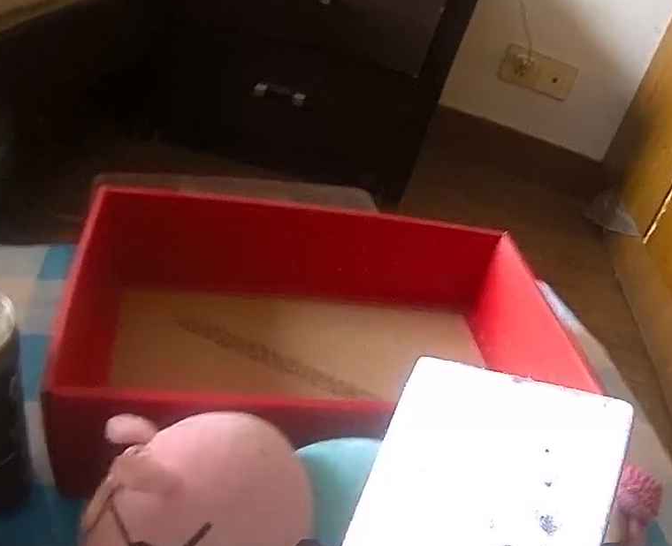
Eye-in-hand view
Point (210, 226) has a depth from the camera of four hundred twenty-eight millimetres.
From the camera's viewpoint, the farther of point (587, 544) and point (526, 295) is point (526, 295).
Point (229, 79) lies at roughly one thousand one hundred fifty-eight millimetres from the camera.
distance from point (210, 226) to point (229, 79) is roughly eight hundred six millimetres
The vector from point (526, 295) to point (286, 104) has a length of eight hundred thirty-six millimetres.
